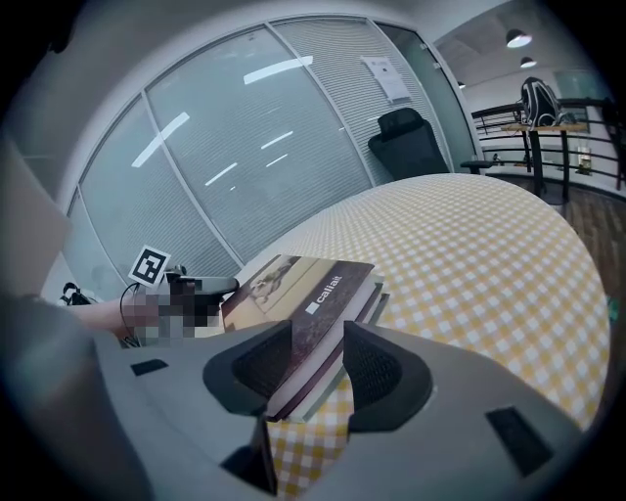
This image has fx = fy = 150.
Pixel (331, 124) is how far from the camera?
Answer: About 80.3 centimeters.
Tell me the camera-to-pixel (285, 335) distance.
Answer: Depth: 9.4 centimeters.
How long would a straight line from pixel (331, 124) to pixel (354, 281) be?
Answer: 108.8 centimeters
